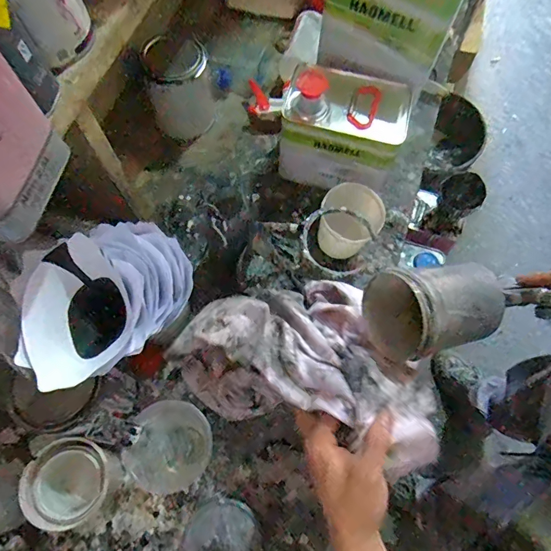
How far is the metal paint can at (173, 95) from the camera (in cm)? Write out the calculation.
Edges: (169, 35), (192, 140)
Physical size ≈ 18.0 cm
Apparent size = sqrt((192 - 169)^2 + (140 - 35)^2) = 107 px
Focal length ≈ 410 px
Depth = focal length * physical size / apparent size = 410 * 18.0 / 107 = 69.0 cm
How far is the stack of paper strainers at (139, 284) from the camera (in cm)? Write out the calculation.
Edges: (16, 365), (172, 238)
Physical size ≈ 21.5 cm
Apparent size = sqrt((172 - 16)^2 + (365 - 238)^2) = 201 px
Depth = focal length * physical size / apparent size = 410 * 21.5 / 201 = 43.9 cm
